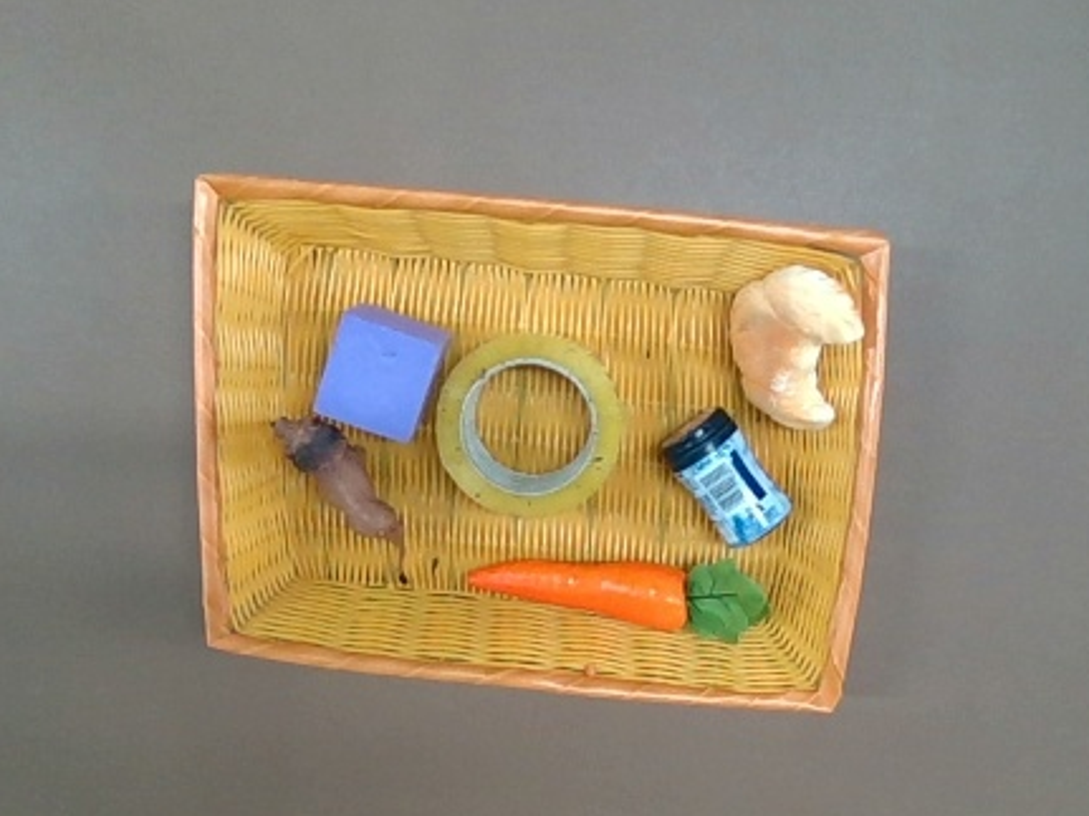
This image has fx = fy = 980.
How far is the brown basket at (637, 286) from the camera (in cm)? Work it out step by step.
True size ≈ 39.2 cm
Edge pixels: (198, 415), (872, 476)
Size in the image = √((872 - 198)² + (476 - 415)²) = 677 px
Depth = focal length × true size / size in the image = 980 × 39.2 / 677 = 56.7 cm
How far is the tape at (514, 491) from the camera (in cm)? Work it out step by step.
True size ≈ 11.0 cm
Edge pixels: (435, 424), (622, 424)
Size in the image = 622 - 435 = 187 px
Depth = focal length × true size / size in the image = 980 × 11.0 / 187 = 57.6 cm
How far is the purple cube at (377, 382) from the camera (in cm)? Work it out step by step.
True size ≈ 6.7 cm
Edge pixels: (362, 427), (399, 317)
Size in the image = √((399 - 362)² + (427 - 317)²) = 116 px
Depth = focal length × true size / size in the image = 980 × 6.7 / 116 = 56.6 cm
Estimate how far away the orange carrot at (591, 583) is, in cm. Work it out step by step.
True size ≈ 12.2 cm
Edge pixels: (499, 565), (685, 602)
Size in the image = √((685 - 499)² + (602 - 565)²) = 190 px
Depth = focal length × true size / size in the image = 980 × 12.2 / 190 = 62.9 cm
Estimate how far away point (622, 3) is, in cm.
57.7
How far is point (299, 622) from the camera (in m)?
0.614
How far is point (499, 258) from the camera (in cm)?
59.1
